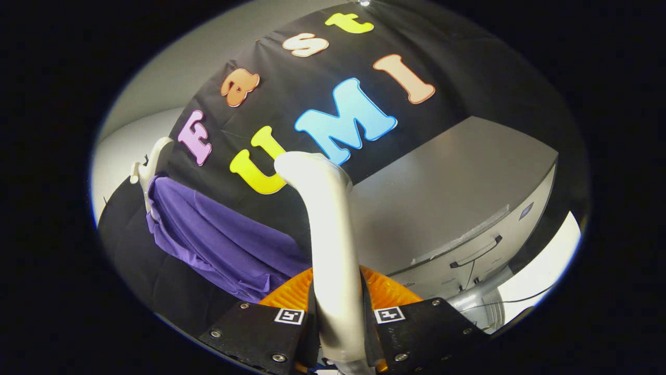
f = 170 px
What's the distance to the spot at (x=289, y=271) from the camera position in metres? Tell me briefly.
Relative to the camera, the spot at (x=289, y=271) sits at a depth of 0.330 m.
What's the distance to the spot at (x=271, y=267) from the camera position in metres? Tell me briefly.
Relative to the camera, the spot at (x=271, y=267) sits at a depth of 0.319 m.
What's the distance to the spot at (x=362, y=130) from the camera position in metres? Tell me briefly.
Relative to the camera, the spot at (x=362, y=130) sits at a depth of 0.655 m.
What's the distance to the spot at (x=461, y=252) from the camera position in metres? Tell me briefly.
Relative to the camera, the spot at (x=461, y=252) sits at a depth of 0.169 m.
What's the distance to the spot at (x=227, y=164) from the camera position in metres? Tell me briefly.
Relative to the camera, the spot at (x=227, y=164) sits at a depth of 0.755 m.
